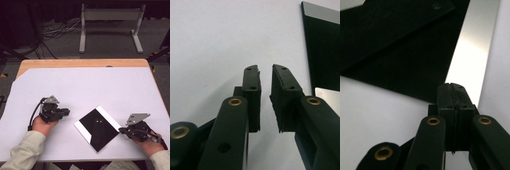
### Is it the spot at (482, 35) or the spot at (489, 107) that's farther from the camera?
spot at (482, 35)

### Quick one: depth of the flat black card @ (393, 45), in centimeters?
12

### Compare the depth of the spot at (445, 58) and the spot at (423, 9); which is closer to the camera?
spot at (445, 58)

